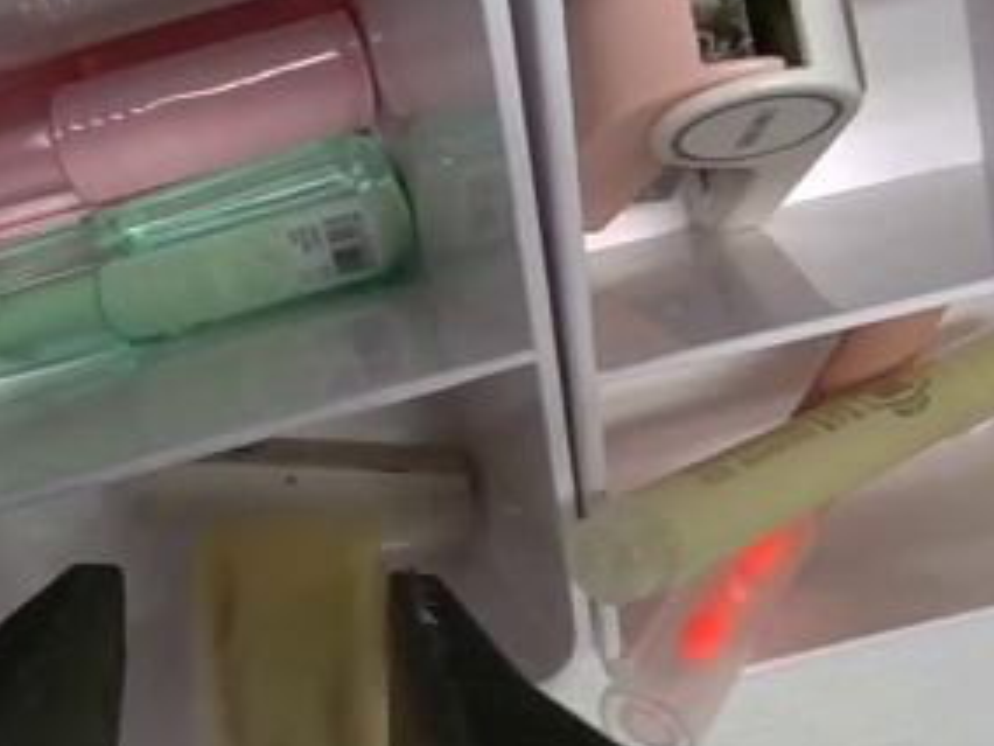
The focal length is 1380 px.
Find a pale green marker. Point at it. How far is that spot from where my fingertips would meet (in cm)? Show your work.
Where the fingertips would meet: at (249, 602), depth ≈ 14.9 cm
Pale green marker: at (229, 243), depth ≈ 21.0 cm
Forward = object depth - fingertip depth = 21.0 - 14.9 = 6.1 cm
Right of the fingertips ≈ -0.5 cm
Down from the fingertips ≈ -4.8 cm
Distance = √(forward² + right² + down²) = √(6.1² + (-0.5)² + (-4.8)²) = 7.8 cm
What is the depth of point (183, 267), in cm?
21.1
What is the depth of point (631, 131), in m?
0.17
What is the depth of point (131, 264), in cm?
21.1
